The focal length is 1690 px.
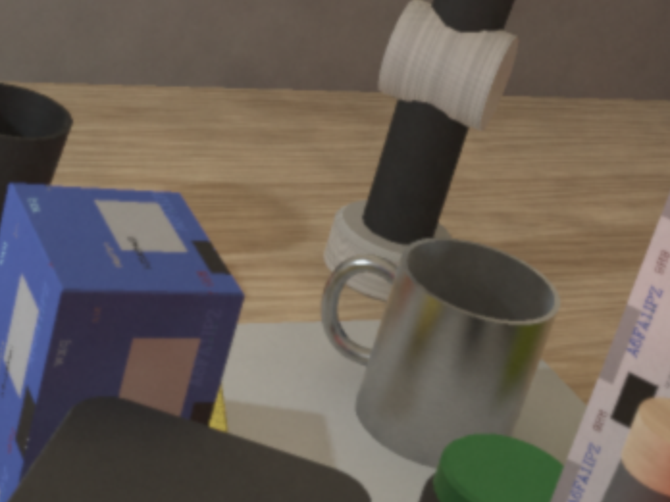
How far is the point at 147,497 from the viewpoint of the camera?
1.725ft

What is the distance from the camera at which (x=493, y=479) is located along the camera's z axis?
0.695m

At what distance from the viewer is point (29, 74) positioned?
3.920ft

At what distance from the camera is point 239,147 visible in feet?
3.921

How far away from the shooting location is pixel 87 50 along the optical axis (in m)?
1.208

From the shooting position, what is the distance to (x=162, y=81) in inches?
49.34

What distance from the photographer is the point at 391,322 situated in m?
0.888

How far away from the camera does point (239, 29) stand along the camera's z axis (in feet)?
4.143
